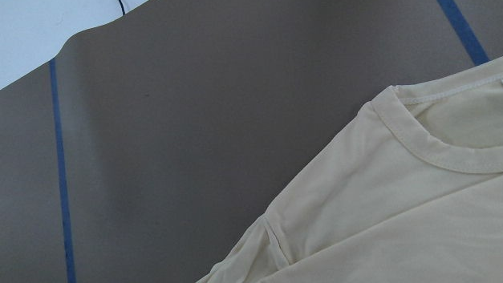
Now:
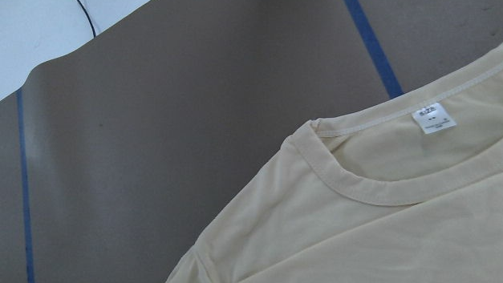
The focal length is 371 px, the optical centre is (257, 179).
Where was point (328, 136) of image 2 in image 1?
[408, 103]
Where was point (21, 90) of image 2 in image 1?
[55, 60]
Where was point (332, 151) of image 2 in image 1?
[416, 117]
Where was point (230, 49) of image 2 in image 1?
[294, 17]
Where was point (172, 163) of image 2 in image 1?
[231, 134]
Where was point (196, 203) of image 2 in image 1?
[260, 174]
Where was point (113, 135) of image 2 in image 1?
[162, 105]
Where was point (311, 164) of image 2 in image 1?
[393, 131]
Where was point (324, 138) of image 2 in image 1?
[405, 105]
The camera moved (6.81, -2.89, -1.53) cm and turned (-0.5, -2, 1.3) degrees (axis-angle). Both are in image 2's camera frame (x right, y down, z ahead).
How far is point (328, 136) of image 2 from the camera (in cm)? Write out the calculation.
Same point in image 1: (408, 103)
Lens distortion: small
Without the rotation = (408, 103) rotated by (0.5, 2, -1.3) degrees = (422, 95)
Disparity in x = 422 - 328 = 94 px
Pixels from centre = 422 - 257 = 165 px
Depth = (focal length * move right - pixels from centre * move ahead) / disparity = (371 * 6.81 - 165 * (-1.53)) / 94 = (2526.51 - (-252.45)) / 94 = 2778.96 / 94 = 29.6 cm
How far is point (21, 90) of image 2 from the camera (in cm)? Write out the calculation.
Same point in image 1: (55, 60)
Lens distortion: small
Without the rotation = (55, 60) rotated by (0.5, 2, -1.3) degrees = (68, 63)
Disparity in x = 68 - 21 = 47 px
Pixels from centre = 68 - 257 = -189 px
Depth = (focal length * move right - pixels from centre * move ahead) / disparity = (371 * 6.81 - (-189) * (-1.53)) / 47 = (2526.51 - 289.17) / 47 = 2237.34 / 47 = 47.6 cm
